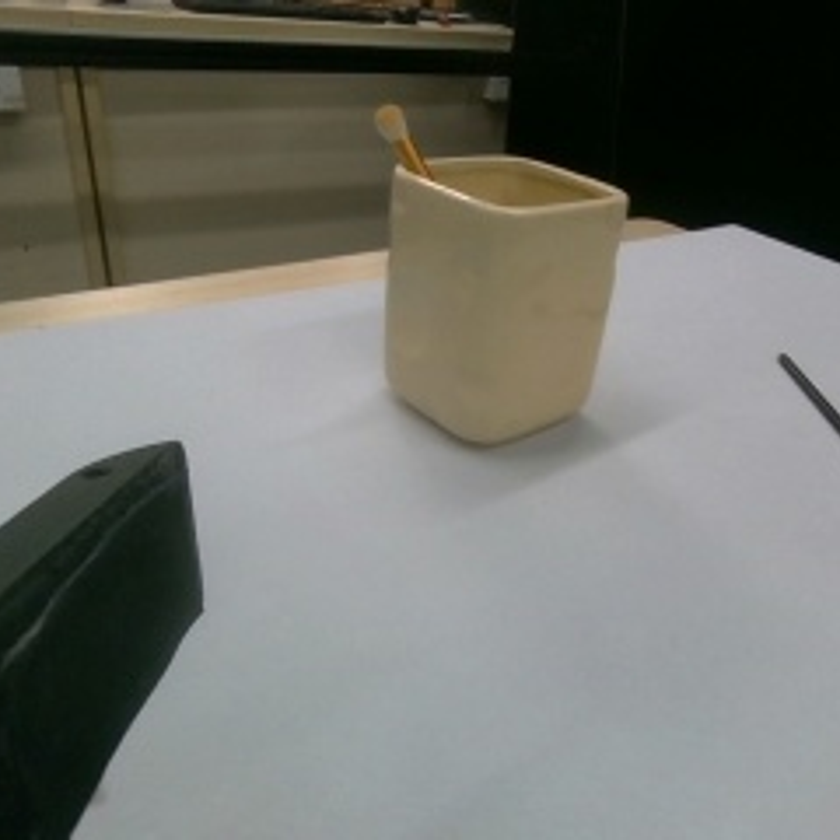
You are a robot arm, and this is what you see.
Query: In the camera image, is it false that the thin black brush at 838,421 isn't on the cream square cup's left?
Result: no
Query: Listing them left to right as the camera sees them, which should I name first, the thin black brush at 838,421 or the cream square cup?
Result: the cream square cup
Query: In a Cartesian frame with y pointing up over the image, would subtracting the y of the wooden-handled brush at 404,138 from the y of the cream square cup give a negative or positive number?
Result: negative
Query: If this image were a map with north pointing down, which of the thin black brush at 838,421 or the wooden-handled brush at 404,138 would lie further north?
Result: the thin black brush
